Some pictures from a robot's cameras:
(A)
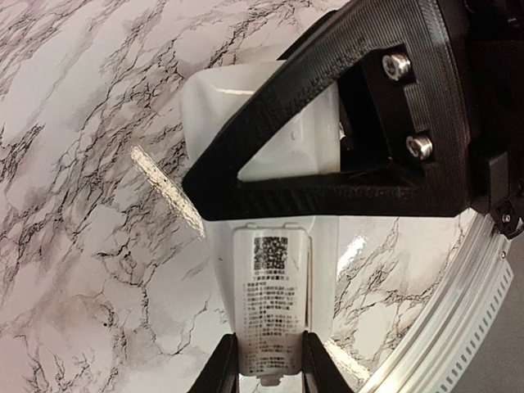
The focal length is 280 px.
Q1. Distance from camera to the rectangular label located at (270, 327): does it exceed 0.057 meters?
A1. Yep

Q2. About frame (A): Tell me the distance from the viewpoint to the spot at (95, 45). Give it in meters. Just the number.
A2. 0.212

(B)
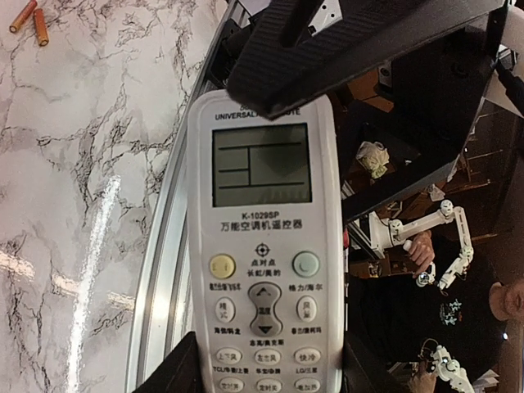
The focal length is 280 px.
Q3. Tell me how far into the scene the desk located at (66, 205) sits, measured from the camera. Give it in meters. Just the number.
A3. 0.186

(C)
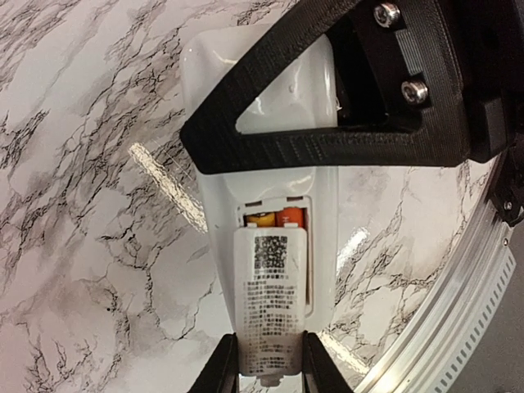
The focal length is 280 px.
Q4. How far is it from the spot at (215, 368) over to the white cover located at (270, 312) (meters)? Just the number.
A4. 0.025

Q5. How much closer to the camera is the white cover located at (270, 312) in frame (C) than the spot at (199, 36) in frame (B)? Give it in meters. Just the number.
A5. 0.300

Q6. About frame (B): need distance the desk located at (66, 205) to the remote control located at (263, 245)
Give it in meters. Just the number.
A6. 0.195

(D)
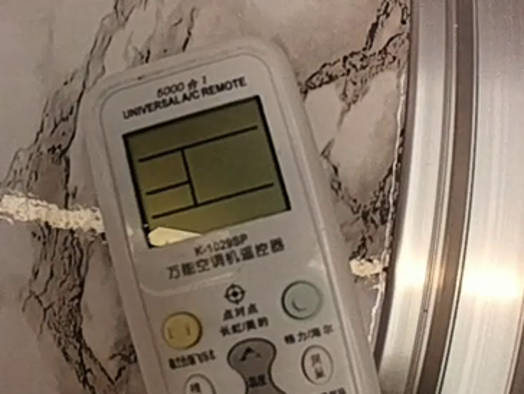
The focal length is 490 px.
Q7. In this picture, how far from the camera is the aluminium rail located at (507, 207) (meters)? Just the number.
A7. 0.119

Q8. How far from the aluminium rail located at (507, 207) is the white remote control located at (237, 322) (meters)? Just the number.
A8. 0.077

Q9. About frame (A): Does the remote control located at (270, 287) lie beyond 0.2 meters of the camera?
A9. Nope

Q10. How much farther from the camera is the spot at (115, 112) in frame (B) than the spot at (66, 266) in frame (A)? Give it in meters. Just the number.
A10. 0.060

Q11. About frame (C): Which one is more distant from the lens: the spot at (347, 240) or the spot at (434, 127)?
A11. spot at (347, 240)

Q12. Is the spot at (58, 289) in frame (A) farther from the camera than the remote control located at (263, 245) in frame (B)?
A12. Yep

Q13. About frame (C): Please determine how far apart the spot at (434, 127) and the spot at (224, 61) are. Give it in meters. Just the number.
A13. 0.060

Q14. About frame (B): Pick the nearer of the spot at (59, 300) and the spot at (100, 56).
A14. spot at (59, 300)

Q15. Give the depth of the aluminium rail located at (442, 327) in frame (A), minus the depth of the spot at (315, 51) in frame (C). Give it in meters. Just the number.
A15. 0.161

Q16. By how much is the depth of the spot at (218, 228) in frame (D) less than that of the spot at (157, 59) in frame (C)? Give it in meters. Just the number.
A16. 0.105

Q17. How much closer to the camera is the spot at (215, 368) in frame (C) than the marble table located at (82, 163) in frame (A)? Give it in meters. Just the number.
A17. 0.128

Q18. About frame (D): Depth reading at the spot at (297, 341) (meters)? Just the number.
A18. 0.109

